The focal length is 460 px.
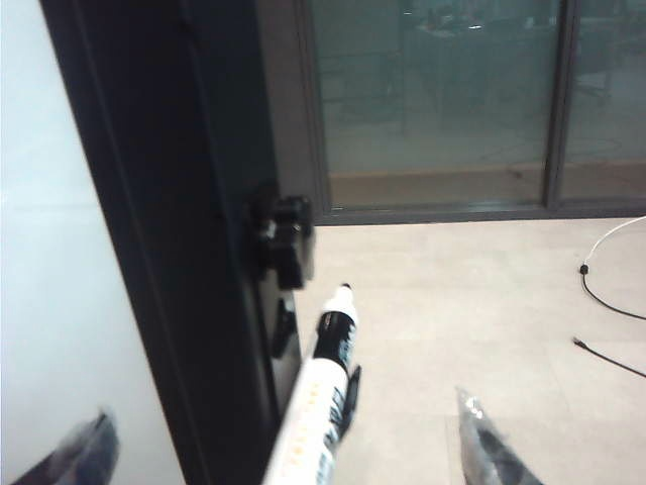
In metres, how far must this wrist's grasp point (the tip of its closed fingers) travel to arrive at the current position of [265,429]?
0.022

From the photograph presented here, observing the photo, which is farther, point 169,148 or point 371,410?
point 371,410

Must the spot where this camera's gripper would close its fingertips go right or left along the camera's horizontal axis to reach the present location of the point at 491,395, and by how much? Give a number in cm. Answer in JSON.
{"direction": "right", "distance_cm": 43.5}

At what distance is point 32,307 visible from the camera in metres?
0.124

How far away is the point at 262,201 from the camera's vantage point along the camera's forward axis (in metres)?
0.101

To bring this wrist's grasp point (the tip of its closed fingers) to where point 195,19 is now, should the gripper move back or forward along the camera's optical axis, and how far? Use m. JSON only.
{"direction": "back", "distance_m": 0.020}

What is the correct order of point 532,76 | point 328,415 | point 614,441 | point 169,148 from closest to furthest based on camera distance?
point 169,148 → point 328,415 → point 614,441 → point 532,76

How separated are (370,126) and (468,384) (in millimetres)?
1170

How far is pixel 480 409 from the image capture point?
117.1 cm

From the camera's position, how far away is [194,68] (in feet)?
0.252

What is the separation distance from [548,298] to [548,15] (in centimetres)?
105.5

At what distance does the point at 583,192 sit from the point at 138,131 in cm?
224.7

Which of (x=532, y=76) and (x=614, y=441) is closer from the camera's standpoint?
(x=614, y=441)

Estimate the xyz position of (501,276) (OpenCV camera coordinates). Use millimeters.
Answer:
(648, 133, 1730)

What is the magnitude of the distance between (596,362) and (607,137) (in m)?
1.050

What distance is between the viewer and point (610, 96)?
1824 millimetres

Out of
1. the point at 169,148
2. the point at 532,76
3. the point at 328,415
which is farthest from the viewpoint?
the point at 532,76

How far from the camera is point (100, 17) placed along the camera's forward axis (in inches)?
2.95

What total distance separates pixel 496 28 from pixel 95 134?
6.506ft

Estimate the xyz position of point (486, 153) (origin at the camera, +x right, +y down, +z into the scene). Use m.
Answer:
(0.679, -0.379, 1.987)

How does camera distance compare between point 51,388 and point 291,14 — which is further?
point 291,14

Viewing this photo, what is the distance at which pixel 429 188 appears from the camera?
2.086 meters

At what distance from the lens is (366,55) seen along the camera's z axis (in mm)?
1866

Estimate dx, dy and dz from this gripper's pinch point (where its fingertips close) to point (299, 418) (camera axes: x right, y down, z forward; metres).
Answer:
(0.002, 0.007, 0.019)

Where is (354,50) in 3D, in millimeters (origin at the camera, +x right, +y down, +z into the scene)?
(105, -773, 1864)

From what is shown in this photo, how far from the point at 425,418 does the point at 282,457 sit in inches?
45.45

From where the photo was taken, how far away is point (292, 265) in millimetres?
102
